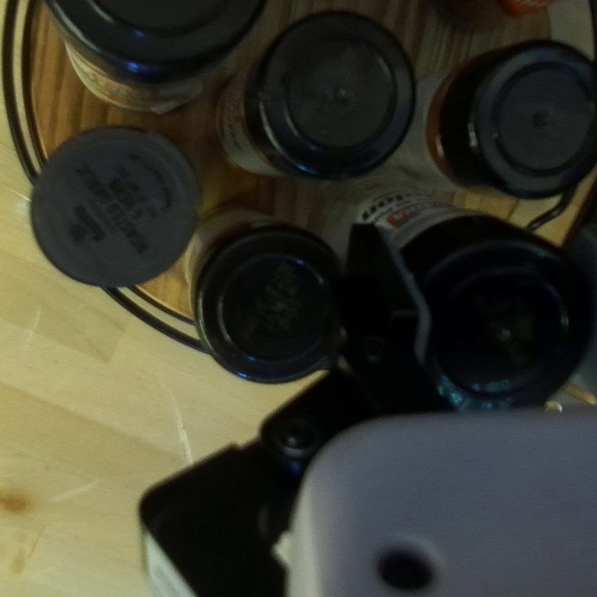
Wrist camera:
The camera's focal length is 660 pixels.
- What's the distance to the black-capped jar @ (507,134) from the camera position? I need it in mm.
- The black-capped jar @ (507,134) sits about 180 mm away.
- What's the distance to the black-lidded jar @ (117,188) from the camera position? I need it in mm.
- The black-lidded jar @ (117,188) sits about 163 mm away.
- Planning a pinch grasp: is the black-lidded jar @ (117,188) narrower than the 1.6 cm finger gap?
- no
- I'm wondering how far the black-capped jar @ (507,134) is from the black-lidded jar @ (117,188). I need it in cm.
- Straight line: 10.6 cm.
